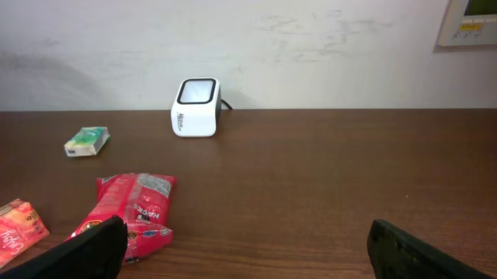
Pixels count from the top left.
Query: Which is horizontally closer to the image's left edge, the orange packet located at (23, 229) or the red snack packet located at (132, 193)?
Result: the orange packet
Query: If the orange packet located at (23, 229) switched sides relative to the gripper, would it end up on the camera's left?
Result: no
